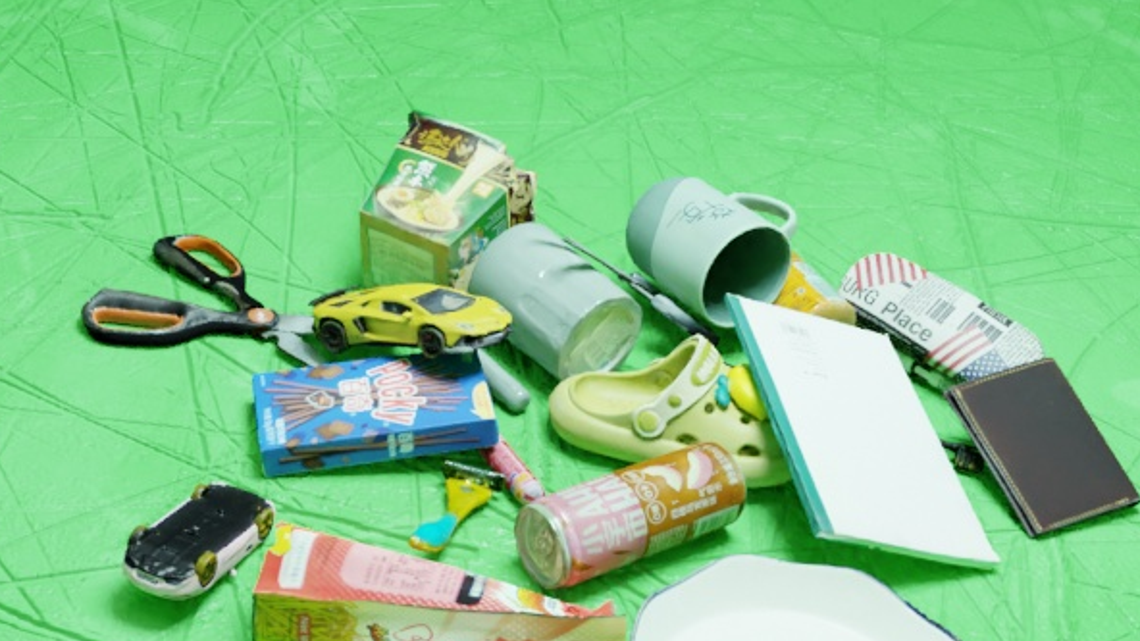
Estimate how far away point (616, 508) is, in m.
1.085
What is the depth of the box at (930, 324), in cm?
130.3
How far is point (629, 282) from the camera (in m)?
1.278
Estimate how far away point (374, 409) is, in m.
1.169
